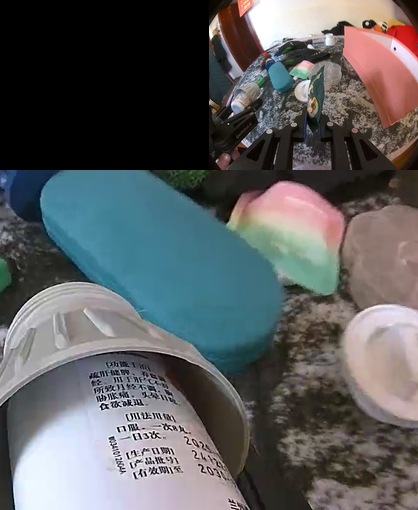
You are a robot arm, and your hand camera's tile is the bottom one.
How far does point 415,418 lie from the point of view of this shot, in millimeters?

168

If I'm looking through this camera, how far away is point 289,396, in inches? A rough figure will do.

8

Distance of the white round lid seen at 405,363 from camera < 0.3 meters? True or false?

true

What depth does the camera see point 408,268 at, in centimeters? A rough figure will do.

24

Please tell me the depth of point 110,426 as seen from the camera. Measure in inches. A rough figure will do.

3

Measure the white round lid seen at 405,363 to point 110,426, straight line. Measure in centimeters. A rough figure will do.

16

